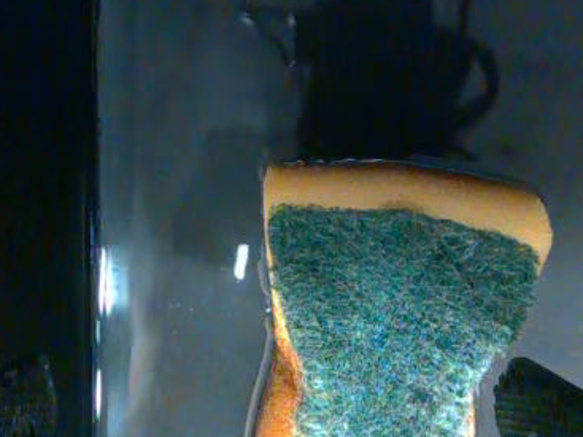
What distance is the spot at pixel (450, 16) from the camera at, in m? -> about 0.106m
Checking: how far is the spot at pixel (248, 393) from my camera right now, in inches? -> about 5.6in
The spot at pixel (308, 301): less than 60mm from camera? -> no
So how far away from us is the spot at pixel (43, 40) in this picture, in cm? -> about 10.1cm
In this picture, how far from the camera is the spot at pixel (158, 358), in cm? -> about 14.2cm
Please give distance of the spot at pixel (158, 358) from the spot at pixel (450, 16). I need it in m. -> about 0.112m
